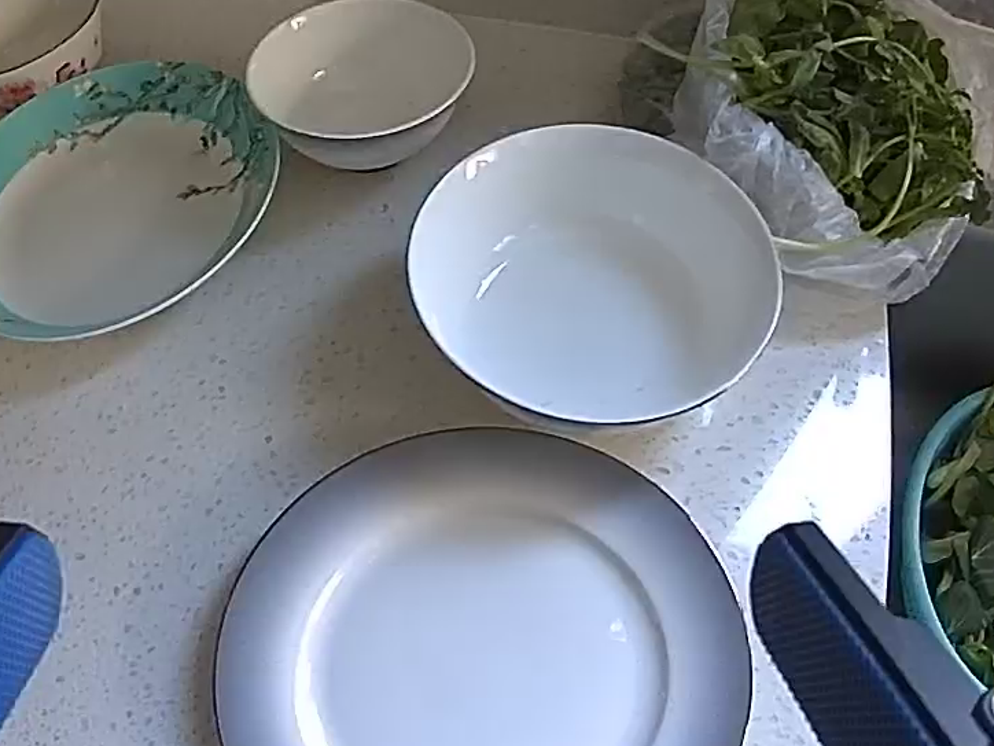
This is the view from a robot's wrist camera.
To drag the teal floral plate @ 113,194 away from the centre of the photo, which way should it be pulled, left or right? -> left
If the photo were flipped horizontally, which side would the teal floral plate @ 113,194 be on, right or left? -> right
